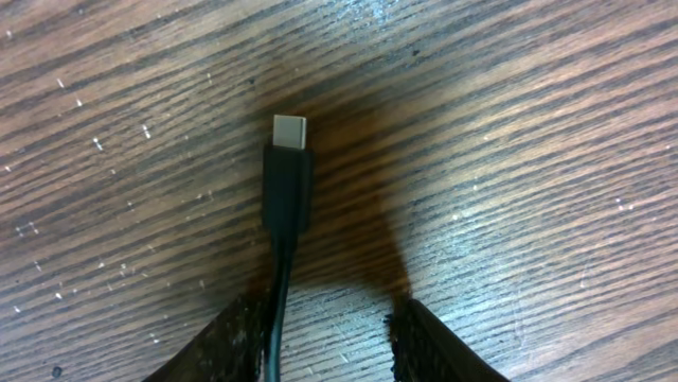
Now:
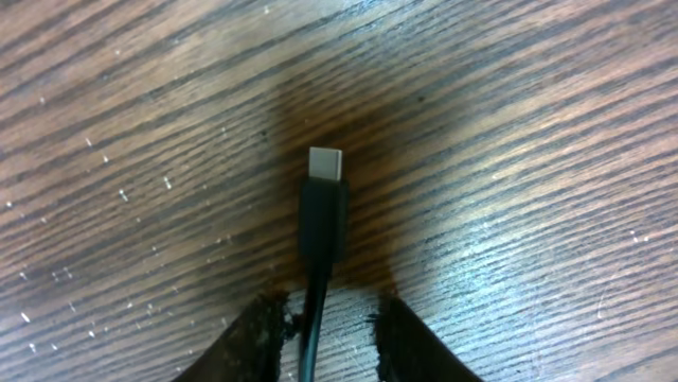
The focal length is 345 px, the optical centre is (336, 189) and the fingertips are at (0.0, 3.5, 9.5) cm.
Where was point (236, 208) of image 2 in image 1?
[220, 161]
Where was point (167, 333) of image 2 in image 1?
[142, 296]
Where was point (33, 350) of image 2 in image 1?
out of view
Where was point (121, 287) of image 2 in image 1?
[92, 244]
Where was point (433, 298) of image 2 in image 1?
[420, 264]
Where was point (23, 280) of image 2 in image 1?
out of view
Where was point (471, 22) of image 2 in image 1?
out of view
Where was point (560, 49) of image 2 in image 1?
[558, 6]
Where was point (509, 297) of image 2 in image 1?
[495, 264]
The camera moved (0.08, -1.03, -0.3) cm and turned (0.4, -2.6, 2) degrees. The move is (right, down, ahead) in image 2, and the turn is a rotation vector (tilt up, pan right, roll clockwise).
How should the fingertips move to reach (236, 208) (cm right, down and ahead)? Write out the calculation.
Match in image 1: (220, 161)
Lens distortion: small
With the camera's turn undone = (220, 161) rotated by (-0.4, 2.6, -2) degrees = (236, 168)
Shift in y = 168 - 208 = -40 px
Pixels from centre = 168 - 189 = -21 px
Depth = (focal length * move down - pixels from centre * move ahead) / shift = (345 * (-1.03) - (-21) * (-0.3)) / (-40) = (-355.35 - 6.3) / (-40) = -361.65 / (-40) = 9.0 cm
Right of the camera = (x - centre x) * depth / focal length = (236 - 336) * 9.0 / 345 = -2.6 cm
Down from the camera = (y - centre y) * depth / focal length = (208 - 189) * 9.0 / 345 = 0.5 cm
From the fingertips = (right, down, depth) - fingertips = (-2.6, 0.5, 9.0) - (0.0, 3.5, 9.5) = (-2.6, -3.0, -0.5) cm
If I closed now, would that point be between the fingertips? no
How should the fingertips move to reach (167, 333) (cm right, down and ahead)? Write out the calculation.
Match in image 1: (142, 296)
Lens distortion: small
With the camera's turn undone = (142, 296) rotated by (-0.4, 2.6, -2) degrees = (165, 302)
Shift in y = 302 - 333 = -31 px
Pixels from centre = 302 - 189 = 113 px
Depth = (focal length * move down - pixels from centre * move ahead) / shift = (345 * (-1.03) - 113 * (-0.3)) / (-31) = (-355.35 - (-33.9)) / (-31) = -321.45 / (-31) = 10.4 cm
Right of the camera = (x - centre x) * depth / focal length = (167 - 336) * 10.4 / 345 = -5.1 cm
Down from the camera = (y - centre y) * depth / focal length = (333 - 189) * 10.4 / 345 = 4.3 cm
From the fingertips = (right, down, depth) - fingertips = (-5.1, 4.3, 10.4) - (0.0, 3.5, 9.5) = (-5.1, 0.8, 0.9) cm
If I closed now, would that point be between the fingertips? no
